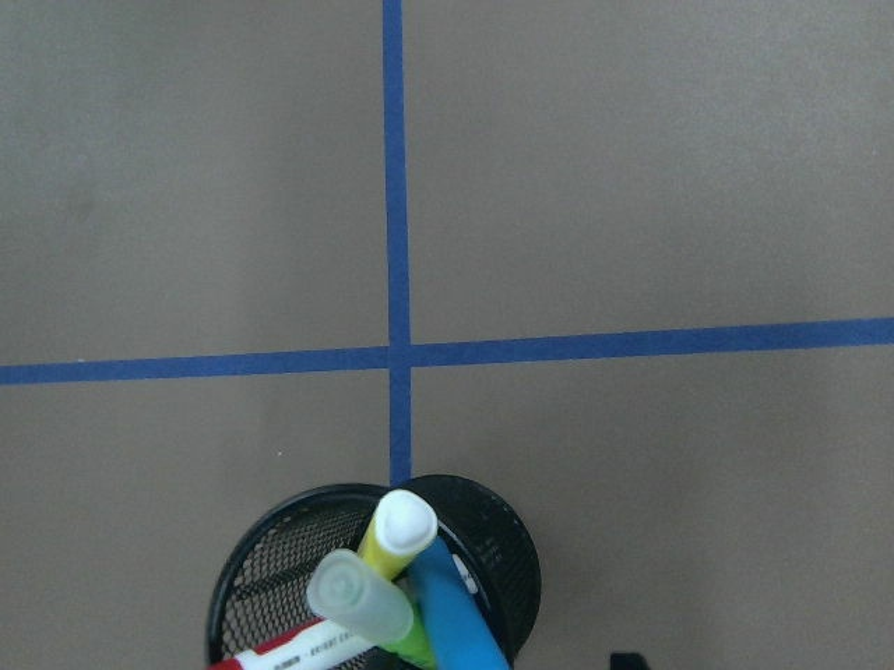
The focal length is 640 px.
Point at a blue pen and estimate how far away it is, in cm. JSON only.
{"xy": [461, 638], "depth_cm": 16.4}
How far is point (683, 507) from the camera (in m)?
0.248
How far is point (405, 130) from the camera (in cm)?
30.0
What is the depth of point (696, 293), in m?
0.257
